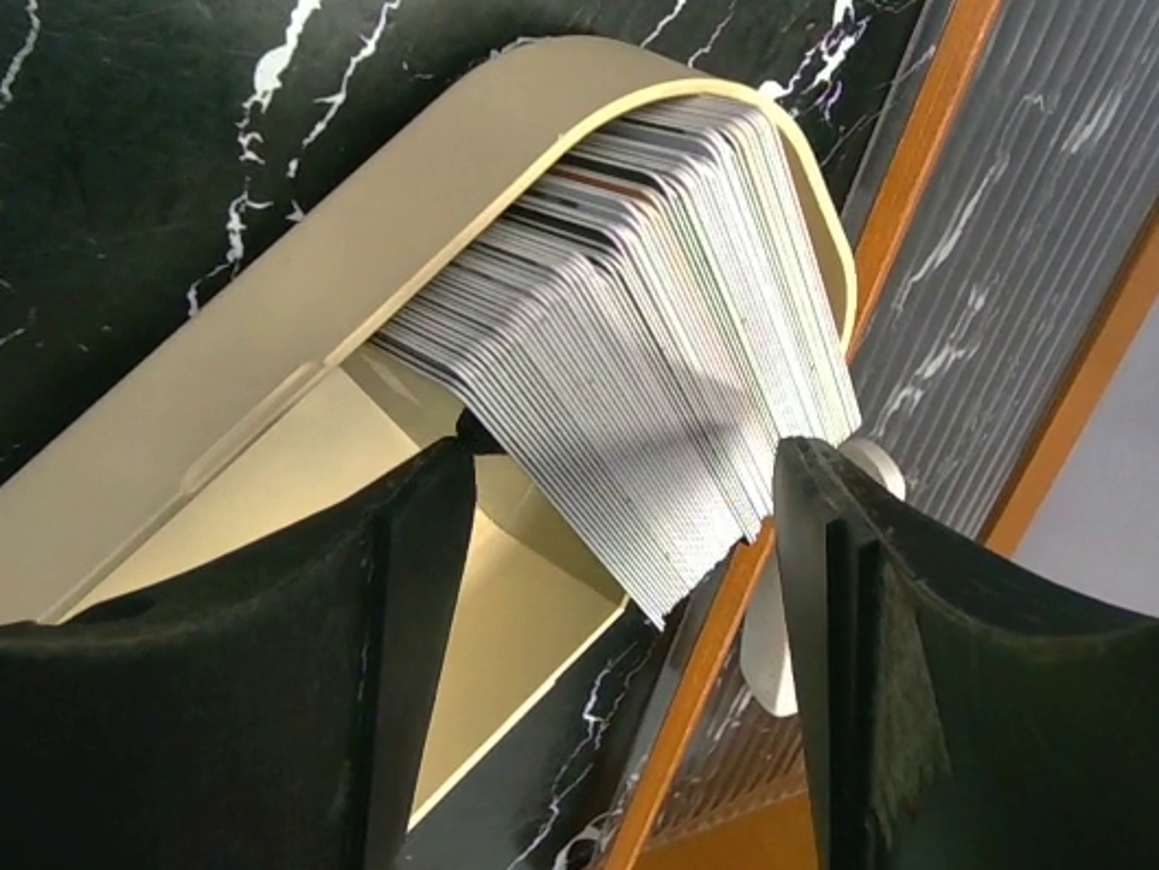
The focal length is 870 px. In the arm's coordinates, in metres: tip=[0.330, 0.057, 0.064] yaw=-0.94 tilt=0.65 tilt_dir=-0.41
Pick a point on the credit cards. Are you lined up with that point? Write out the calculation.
Credit cards: pixel (625, 367)
Going straight down, the gripper lands at: (623, 449)
Error right in the picture: about -0.002 m
Error up in the picture: about 0.020 m
Picture right, in the arm's axes = (cos(yaw), sin(yaw)) = (cos(-0.94), sin(-0.94)) = (0.590, -0.808)
Picture up, in the arm's axes = (-sin(yaw), cos(yaw)) = (0.808, 0.590)
Move = error right * picture right + error up * picture up = -0.002 * (0.590, -0.808) + 0.020 * (0.808, 0.590) = (0.015, 0.013) m
Target = tip + move = (0.330, 0.057) + (0.015, 0.013) = (0.345, 0.070) m
Length of the move = sqrt(0.015^2 + 0.013^2) = 0.01985 m
Lined up (within 0.02 m)? 0.01985 < 0.02, so yes
